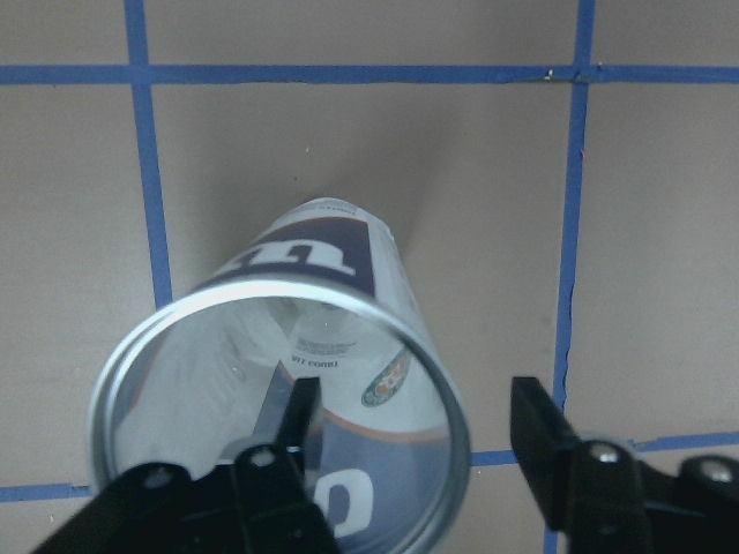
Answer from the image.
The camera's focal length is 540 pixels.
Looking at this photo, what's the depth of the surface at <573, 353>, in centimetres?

34 centimetres

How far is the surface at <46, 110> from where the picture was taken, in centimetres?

28 centimetres

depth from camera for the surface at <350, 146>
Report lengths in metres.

0.30 metres

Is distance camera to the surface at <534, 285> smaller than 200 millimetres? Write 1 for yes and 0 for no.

0

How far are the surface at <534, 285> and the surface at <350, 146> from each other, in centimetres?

14 centimetres

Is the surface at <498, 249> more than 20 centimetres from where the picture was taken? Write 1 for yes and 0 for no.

1

